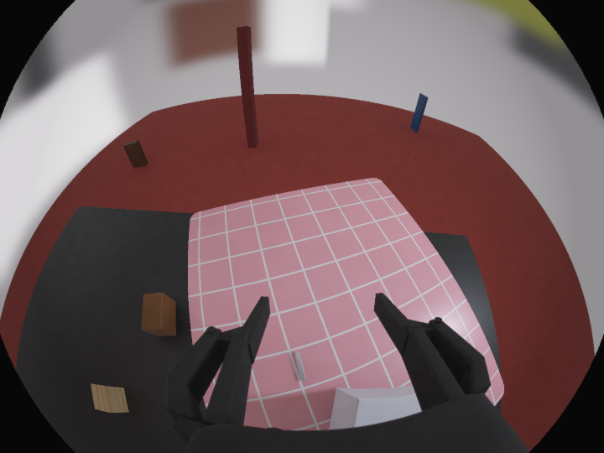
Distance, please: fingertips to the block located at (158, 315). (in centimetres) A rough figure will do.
21
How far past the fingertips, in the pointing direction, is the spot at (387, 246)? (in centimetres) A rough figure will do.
19
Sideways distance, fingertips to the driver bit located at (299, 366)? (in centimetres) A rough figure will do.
left 2
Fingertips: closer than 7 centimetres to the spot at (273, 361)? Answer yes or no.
no
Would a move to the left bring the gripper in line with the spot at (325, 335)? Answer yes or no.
no
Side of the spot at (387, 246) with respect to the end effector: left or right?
right
